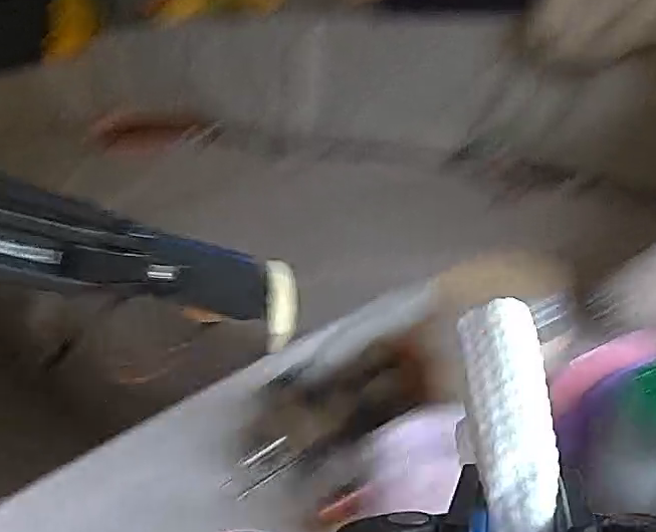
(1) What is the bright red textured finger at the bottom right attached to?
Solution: The textured finger is white, not red, and it is attached to a dark mount.
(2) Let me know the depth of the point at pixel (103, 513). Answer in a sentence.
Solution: The point at pixel (103, 513) lies at roughly 41.6 centimeters from the camera.
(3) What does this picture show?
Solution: It is a blurry, tilted view of a cluttered indoor scene, with a dark arm-like object with a pale tip on the left, a white textured gripper finger at the lower right, and blurred colourful items behind it.
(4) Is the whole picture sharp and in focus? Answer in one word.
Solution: No
